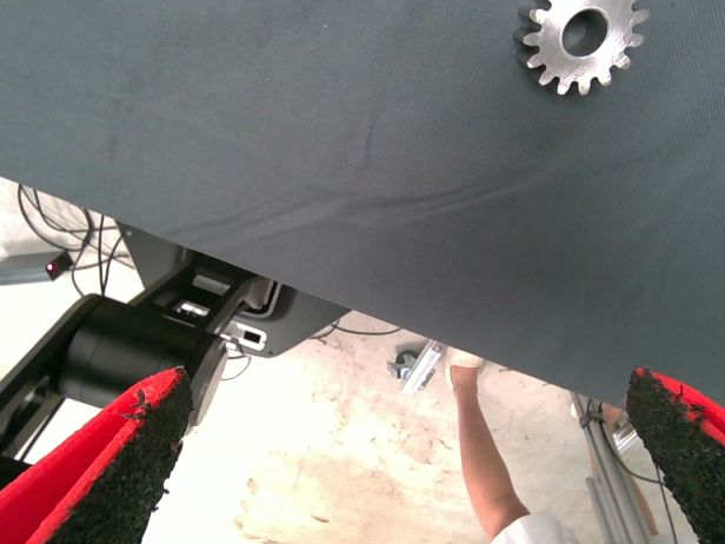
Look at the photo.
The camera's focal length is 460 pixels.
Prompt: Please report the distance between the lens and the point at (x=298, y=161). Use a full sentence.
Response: The estimated depth of the point at (x=298, y=161) from the camera is 21.9 cm.

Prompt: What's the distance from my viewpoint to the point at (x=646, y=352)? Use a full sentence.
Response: In camera coordinates, the point at (x=646, y=352) has a depth of 25.5 cm.

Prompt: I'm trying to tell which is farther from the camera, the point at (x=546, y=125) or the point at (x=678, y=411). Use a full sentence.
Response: For the point at (x=546, y=125) versus the point at (x=678, y=411), the deeper object is the point at (x=546, y=125).

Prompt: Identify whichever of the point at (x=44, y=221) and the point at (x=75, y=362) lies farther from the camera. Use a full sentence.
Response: When the point at (x=44, y=221) and the point at (x=75, y=362) are compared by camera distance, the farther is the point at (x=44, y=221).

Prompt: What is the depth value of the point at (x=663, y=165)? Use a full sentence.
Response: Measured from the camera, the point at (x=663, y=165) is 20.1 cm away.

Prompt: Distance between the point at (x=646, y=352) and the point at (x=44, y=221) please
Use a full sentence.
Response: Measured in 3D, the distance from the point at (x=646, y=352) to the point at (x=44, y=221) is 141.0 cm.

